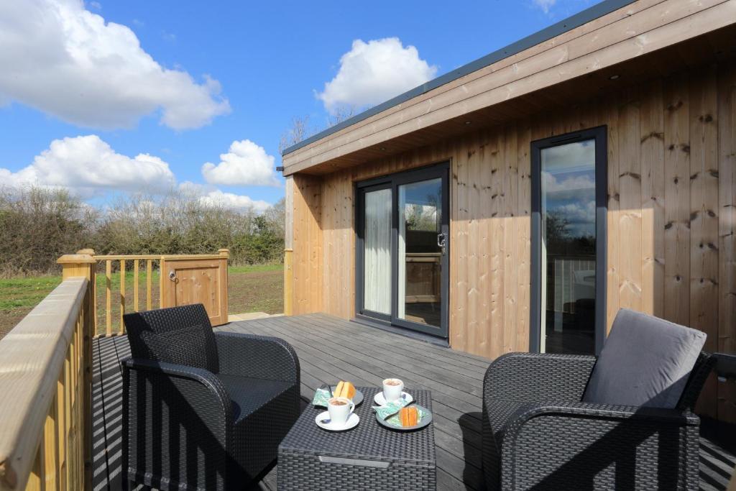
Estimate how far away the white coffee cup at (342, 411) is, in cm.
141.1
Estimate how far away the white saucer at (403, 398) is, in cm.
163.1
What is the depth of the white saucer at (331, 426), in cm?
141.2
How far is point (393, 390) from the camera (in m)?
1.598
